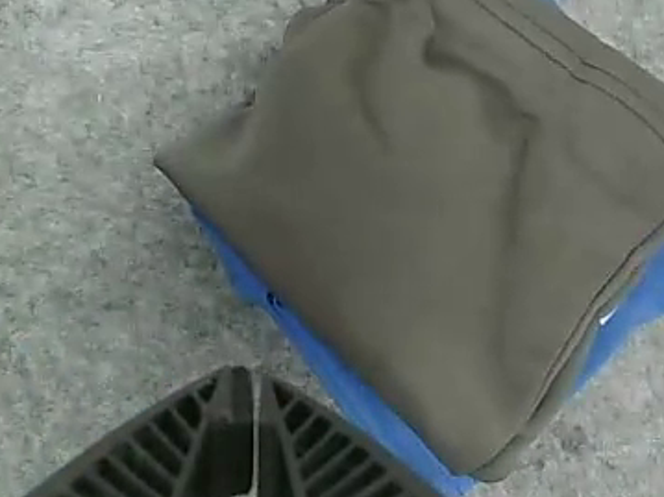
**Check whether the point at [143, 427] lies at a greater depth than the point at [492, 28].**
no

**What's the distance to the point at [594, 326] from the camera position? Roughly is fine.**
~28cm

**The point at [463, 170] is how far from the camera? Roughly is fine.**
~29cm

